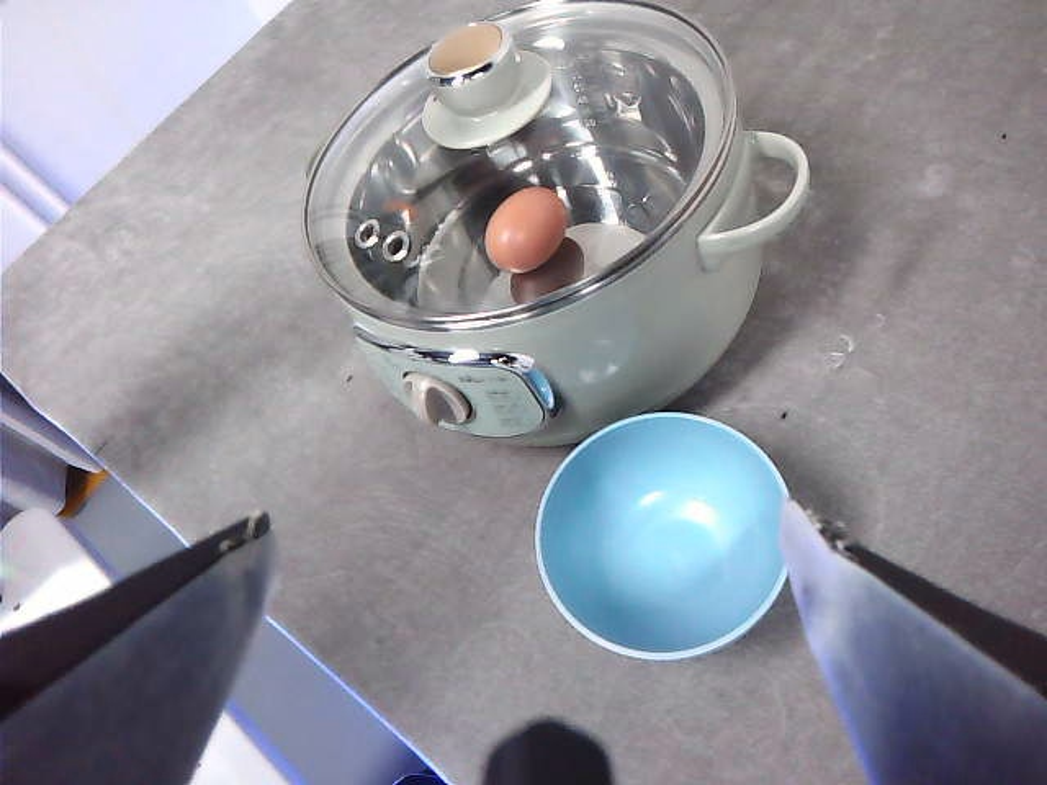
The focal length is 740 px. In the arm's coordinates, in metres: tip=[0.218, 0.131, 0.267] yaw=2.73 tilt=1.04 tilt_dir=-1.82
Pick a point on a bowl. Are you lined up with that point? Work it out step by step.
Bowl: pixel (656, 535)
Going straight down, the gripper lands at: (683, 782)
Error right in the picture ≈ 0.001 m
Error up in the picture ≈ 0.114 m
Picture right, in the arm's axes = (cos(yaw), sin(yaw)) = (cos(2.73), sin(2.73)) = (-0.916, 0.400)
Picture up, in the arm's axes = (-sin(yaw), cos(yaw)) = (-0.400, -0.916)
Move = error right × picture right + error up × picture up = 0.001 × (-0.916, 0.400) + 0.114 × (-0.400, -0.916) = (-0.047, -0.104) m
Goal = tip + move = (0.218, 0.131) + (-0.047, -0.104) = (0.171, 0.027) m
Distance to move = √((-0.047)² + (-0.104)²) = 0.114 m
Lined up (within 0.02 m)? 0.114 ≥ 0.02, so no
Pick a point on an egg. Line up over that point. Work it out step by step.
Egg: pixel (529, 221)
Going straight down, the gripper lands at: (683, 782)
Error right in the picture ≈ -0.046 m
Error up in the picture ≈ 0.276 m
Picture right, in the arm's axes = (cos(yaw), sin(yaw)) = (cos(2.73), sin(2.73)) = (-0.916, 0.400)
Picture up, in the arm's axes = (-sin(yaw), cos(yaw)) = (-0.400, -0.916)
Move = error right × picture right + error up × picture up = -0.046 × (-0.916, 0.400) + 0.276 × (-0.400, -0.916) = (-0.068, -0.271) m
Goal = tip + move = (0.218, 0.131) + (-0.068, -0.271) = (0.150, -0.140) m
Distance to move = √((-0.068)² + (-0.271)²) = 0.279 m
Already lined up (within 0.02 m)? 0.279 ≥ 0.02, so no
